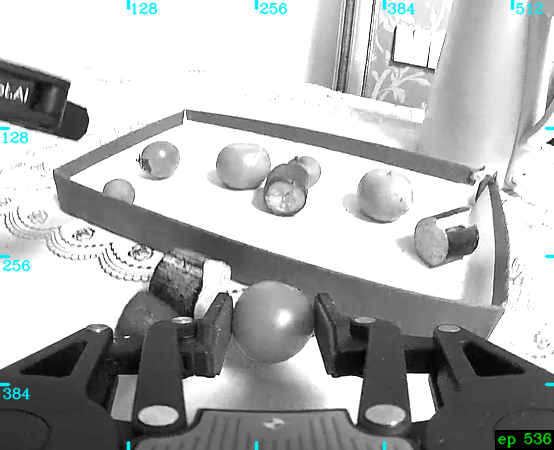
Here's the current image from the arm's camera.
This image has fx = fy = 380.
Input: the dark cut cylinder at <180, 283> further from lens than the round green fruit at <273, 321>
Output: Yes.
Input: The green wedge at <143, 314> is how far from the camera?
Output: The green wedge at <143, 314> sits 16.6 centimetres from the camera.
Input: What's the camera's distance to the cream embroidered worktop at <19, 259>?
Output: The distance between the camera and the cream embroidered worktop at <19, 259> comes out to 22.2 centimetres.
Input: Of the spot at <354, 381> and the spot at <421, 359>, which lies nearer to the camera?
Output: Checking the spot at <354, 381> against the spot at <421, 359>, the one with less depth is the spot at <421, 359>.
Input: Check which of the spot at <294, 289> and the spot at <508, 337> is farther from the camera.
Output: Of the spot at <294, 289> and the spot at <508, 337>, the one sitting further away is the spot at <508, 337>.
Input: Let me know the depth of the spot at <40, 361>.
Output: The spot at <40, 361> has a depth from the camera of 7.0 centimetres.
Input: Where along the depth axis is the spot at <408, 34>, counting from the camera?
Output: The camera sees the spot at <408, 34> at a depth of 81.2 centimetres.
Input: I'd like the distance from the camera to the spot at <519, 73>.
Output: Relative to the camera, the spot at <519, 73> sits at a depth of 31.9 centimetres.
